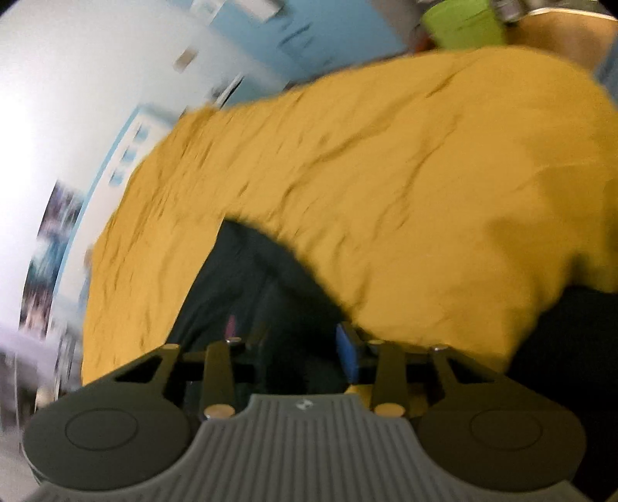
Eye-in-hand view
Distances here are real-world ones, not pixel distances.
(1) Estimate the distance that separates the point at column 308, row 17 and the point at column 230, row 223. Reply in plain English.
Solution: distance from the point at column 308, row 17 to the point at column 230, row 223 is roughly 1.59 m
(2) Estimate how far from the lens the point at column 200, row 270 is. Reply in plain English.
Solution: From where the picture was taken, the point at column 200, row 270 is about 0.46 m away.
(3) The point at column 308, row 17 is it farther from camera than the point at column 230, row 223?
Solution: yes
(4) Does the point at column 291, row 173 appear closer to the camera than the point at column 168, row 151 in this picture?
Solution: yes
